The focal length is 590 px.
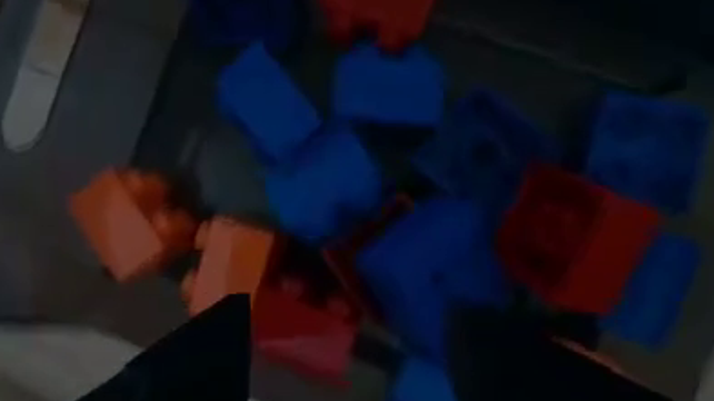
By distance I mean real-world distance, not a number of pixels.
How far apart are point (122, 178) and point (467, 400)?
13.1 cm

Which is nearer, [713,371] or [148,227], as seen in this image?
[148,227]

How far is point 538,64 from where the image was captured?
0.20 metres

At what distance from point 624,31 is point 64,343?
226mm

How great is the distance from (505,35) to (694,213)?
0.09m

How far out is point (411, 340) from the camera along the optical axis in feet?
0.57

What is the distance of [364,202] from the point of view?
17.6cm

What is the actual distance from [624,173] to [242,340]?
0.432 ft

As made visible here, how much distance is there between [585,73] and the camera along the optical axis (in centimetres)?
19.9

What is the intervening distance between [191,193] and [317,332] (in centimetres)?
7.3

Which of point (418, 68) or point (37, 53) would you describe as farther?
point (37, 53)

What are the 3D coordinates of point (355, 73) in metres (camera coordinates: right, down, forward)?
(-0.001, -0.037, 0.176)

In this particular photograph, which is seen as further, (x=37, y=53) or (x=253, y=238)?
(x=37, y=53)

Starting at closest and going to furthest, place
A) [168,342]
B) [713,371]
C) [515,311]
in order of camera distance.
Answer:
[168,342]
[515,311]
[713,371]

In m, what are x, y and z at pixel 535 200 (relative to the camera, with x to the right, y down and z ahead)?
(0.049, 0.000, 0.170)

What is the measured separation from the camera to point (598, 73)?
198 millimetres

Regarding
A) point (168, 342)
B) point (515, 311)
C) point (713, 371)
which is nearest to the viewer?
point (168, 342)

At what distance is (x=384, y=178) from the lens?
0.592 feet

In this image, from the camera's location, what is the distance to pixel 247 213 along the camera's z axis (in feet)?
0.68

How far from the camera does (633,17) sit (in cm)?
19.0

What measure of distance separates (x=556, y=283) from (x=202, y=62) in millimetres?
140

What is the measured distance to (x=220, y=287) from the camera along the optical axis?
0.17 meters

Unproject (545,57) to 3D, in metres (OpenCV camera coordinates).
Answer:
(0.061, -0.047, 0.200)
